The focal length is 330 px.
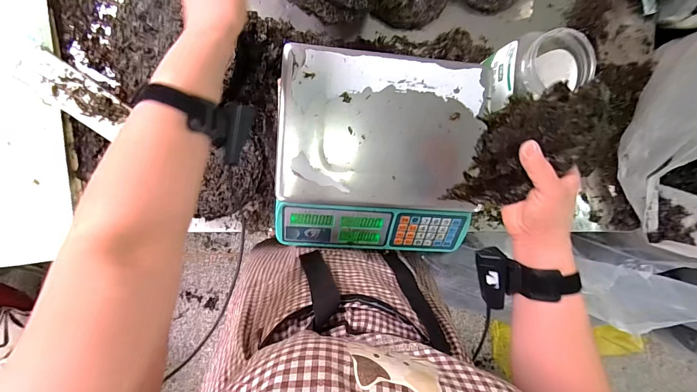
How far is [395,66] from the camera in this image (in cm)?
50.4

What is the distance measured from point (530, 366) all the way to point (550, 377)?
0.067 ft

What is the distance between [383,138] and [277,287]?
10.58 inches

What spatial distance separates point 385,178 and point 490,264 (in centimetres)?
19.8

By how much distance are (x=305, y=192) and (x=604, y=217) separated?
706mm

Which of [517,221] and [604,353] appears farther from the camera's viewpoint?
[604,353]

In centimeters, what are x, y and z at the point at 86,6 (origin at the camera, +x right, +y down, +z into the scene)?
(-47.9, -34.6, 61.2)

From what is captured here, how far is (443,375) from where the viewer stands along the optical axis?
23.9 centimetres

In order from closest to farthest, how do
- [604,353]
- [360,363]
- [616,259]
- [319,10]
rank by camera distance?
[360,363]
[319,10]
[616,259]
[604,353]

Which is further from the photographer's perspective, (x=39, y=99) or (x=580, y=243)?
(x=580, y=243)

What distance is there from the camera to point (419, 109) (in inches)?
20.30

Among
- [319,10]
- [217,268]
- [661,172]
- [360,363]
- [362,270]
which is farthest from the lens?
[217,268]

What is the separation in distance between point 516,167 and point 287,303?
0.313 m

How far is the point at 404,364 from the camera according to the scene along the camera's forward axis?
0.787ft

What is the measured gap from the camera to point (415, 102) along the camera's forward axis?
0.513 m

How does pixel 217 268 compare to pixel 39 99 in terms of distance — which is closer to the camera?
pixel 39 99

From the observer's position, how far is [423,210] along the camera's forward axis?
54.5 cm

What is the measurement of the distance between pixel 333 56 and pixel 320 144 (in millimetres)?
129

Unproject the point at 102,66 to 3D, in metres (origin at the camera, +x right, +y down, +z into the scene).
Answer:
(-0.461, -0.242, 0.626)

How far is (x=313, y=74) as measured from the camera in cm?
48.8

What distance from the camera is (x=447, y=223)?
568 mm

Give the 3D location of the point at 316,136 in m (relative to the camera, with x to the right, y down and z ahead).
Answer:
(-0.048, -0.088, 0.497)

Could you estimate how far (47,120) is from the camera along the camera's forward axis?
23.24 inches
